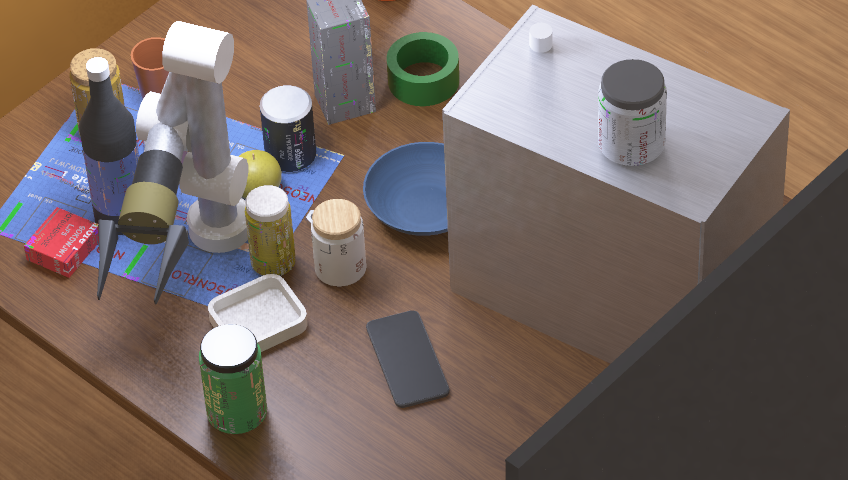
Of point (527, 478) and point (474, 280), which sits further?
point (474, 280)

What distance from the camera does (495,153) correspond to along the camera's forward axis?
4065mm

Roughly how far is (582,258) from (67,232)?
759mm

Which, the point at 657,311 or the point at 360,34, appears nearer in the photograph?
the point at 657,311

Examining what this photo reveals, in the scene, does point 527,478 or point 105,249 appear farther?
point 105,249

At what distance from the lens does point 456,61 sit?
456.4 centimetres

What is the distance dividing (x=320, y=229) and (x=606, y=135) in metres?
0.49

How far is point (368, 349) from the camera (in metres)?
4.27

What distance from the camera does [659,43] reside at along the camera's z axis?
218.19 inches

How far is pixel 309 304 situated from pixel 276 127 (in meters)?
0.27

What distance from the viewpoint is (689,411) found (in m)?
3.83

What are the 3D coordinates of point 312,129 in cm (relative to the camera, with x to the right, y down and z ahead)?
(-15.8, -15.7, 445.9)

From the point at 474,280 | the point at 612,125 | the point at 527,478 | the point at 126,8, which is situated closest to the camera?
the point at 527,478

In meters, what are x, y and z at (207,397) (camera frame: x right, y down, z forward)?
(-0.286, 0.208, 4.143)

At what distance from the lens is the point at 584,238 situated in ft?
13.39

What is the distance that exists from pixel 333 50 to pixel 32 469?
948mm

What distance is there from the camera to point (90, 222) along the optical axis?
173.23 inches

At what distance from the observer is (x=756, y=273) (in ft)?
12.37

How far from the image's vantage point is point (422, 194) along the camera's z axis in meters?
4.45

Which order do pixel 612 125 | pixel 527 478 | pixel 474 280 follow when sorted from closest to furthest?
pixel 527 478
pixel 612 125
pixel 474 280

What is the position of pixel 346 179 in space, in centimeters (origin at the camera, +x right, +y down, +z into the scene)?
(-11.1, -8.6, 448.1)

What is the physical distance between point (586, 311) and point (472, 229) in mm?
188

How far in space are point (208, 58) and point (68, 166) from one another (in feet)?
1.56
